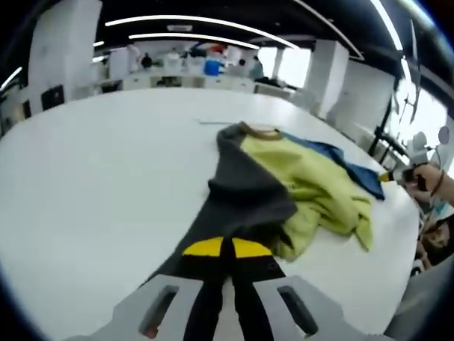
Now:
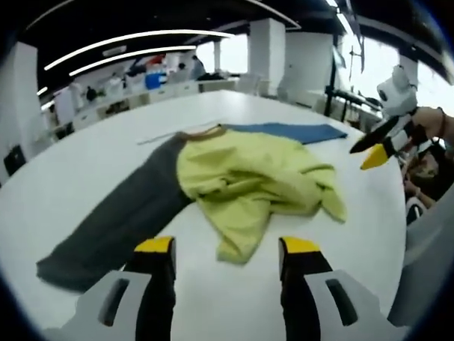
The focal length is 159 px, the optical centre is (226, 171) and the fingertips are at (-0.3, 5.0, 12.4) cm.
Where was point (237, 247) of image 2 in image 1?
[292, 246]
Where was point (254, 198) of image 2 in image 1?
[311, 207]
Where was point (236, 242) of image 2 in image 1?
[292, 241]
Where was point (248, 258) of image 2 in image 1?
[295, 259]
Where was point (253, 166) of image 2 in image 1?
[317, 178]
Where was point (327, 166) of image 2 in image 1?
[367, 200]
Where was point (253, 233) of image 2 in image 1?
[305, 237]
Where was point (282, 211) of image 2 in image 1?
[327, 226]
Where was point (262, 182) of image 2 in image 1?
[319, 196]
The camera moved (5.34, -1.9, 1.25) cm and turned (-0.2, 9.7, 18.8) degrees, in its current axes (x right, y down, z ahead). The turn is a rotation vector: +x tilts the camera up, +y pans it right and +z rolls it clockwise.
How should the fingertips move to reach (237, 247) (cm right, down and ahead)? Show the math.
In image 1: (292, 246)
Lens distortion: too large to triangulate
Depth by eye ~ 14.5 cm
Right of the camera ~ 1.1 cm
Down from the camera ~ 7.4 cm
Offset = (right, down, depth) - fingertips = (1.1, 7.4, 14.5) - (-0.3, 5.0, 12.4) = (1.4, 2.4, 2.1) cm
Between the fingers? no
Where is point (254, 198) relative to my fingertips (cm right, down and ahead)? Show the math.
In image 1: (311, 207)
Lens distortion: too large to triangulate
Depth by eye ~ 19.5 cm
Right of the camera ~ 3.6 cm
Down from the camera ~ 3.3 cm
Offset = (right, down, depth) - fingertips = (3.6, 3.3, 19.5) - (-0.3, 5.0, 12.4) = (3.9, -1.7, 7.1) cm
Between the fingers? no
